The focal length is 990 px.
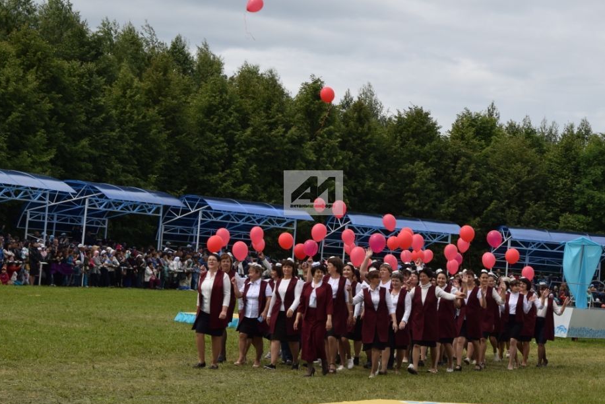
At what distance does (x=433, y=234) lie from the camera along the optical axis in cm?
5435

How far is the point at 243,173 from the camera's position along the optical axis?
56154mm

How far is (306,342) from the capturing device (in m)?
15.3

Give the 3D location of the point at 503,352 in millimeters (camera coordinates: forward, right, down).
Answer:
(19891, 4048, 3029)

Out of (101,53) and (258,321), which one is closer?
(258,321)

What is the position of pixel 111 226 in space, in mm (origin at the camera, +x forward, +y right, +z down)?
(49089, -9498, 1195)

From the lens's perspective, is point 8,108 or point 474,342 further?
point 8,108

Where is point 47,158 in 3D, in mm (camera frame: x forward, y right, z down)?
(45303, -11696, -1981)

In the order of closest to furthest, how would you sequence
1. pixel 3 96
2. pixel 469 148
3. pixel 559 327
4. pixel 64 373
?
pixel 64 373, pixel 559 327, pixel 3 96, pixel 469 148

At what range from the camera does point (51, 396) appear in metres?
11.4

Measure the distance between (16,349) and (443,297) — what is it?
23.0 ft

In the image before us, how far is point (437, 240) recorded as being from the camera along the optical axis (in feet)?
164

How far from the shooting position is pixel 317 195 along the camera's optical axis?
58.5 m

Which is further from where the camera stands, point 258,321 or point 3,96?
point 3,96

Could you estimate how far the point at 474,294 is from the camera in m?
18.0

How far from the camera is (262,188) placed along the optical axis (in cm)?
5734

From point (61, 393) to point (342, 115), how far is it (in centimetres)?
5445

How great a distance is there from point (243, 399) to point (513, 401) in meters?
3.59

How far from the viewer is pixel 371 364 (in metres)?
16.3

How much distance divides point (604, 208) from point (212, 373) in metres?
55.9

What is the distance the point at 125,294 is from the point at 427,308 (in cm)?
1591

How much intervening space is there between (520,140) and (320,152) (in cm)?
1727

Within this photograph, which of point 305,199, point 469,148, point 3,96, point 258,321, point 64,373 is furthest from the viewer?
point 469,148
